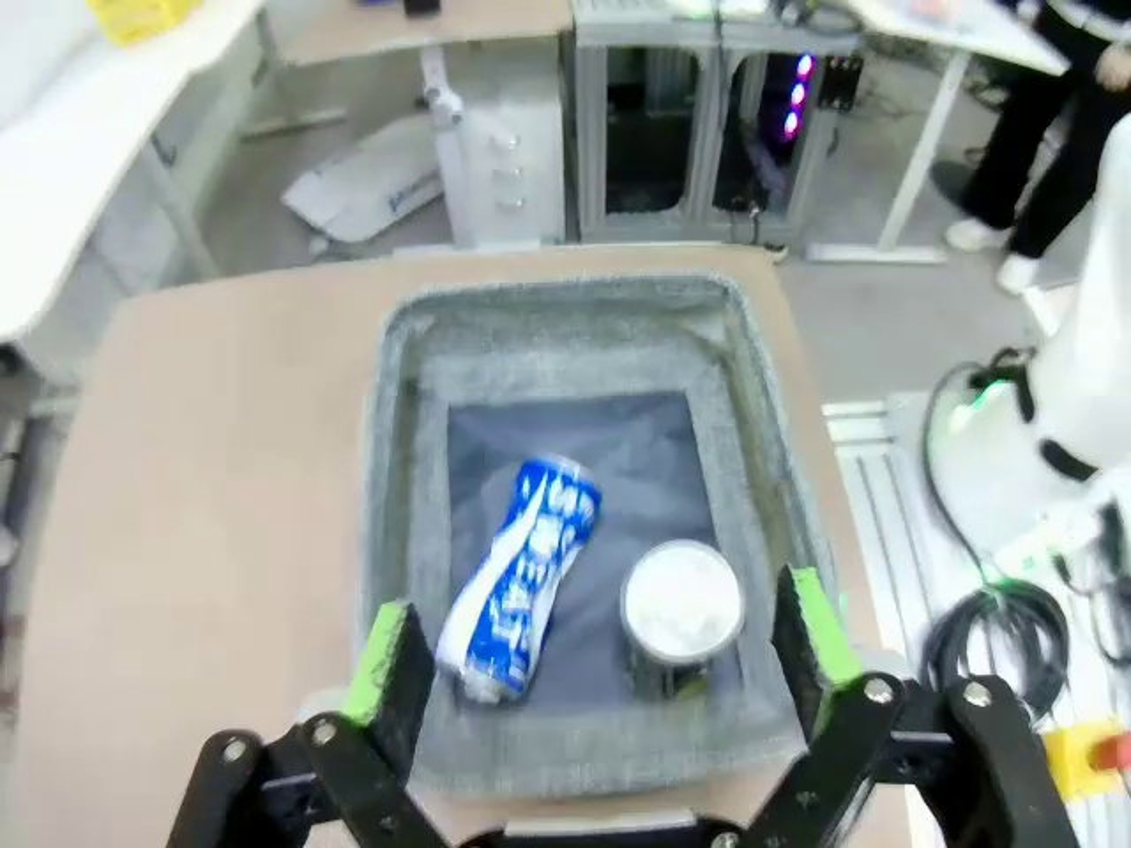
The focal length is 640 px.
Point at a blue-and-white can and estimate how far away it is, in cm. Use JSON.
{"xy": [523, 578], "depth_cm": 31.7}
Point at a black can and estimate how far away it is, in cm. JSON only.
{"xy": [681, 606], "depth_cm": 25.1}
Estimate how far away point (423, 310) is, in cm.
38.7
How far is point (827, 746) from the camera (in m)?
0.08
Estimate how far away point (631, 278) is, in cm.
38.8
